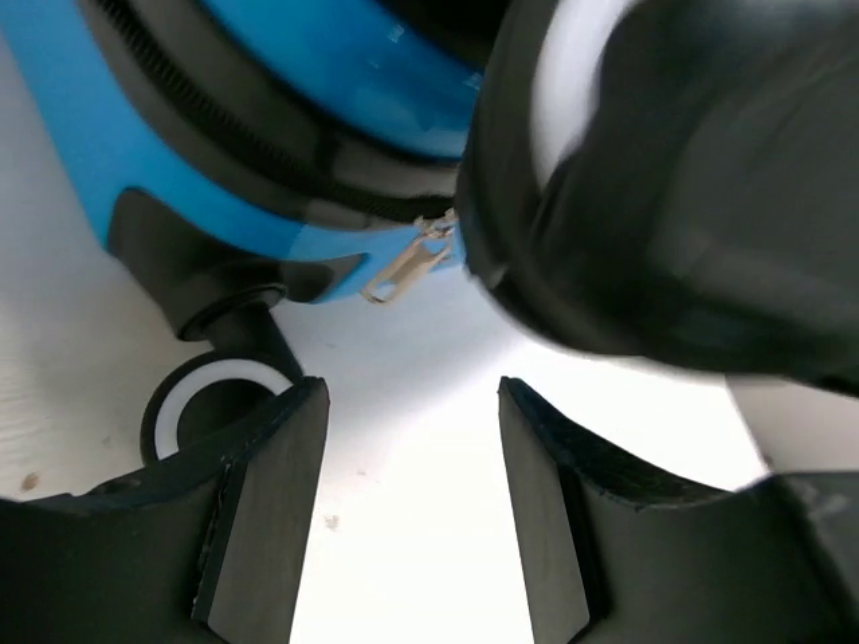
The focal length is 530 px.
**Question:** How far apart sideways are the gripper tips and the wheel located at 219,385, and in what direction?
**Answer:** 6.5 cm left

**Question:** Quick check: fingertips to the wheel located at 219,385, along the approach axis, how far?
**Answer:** 1.4 cm

